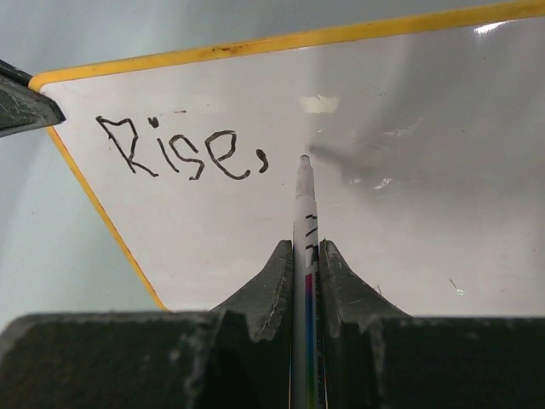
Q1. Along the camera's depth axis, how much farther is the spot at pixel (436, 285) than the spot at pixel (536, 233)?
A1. Roughly 4.0 cm.

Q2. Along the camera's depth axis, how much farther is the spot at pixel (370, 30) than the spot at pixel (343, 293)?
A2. Roughly 5.2 cm.

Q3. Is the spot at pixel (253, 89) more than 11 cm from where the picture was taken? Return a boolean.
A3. True

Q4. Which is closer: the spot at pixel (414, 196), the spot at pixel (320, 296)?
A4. Going with the spot at pixel (320, 296).

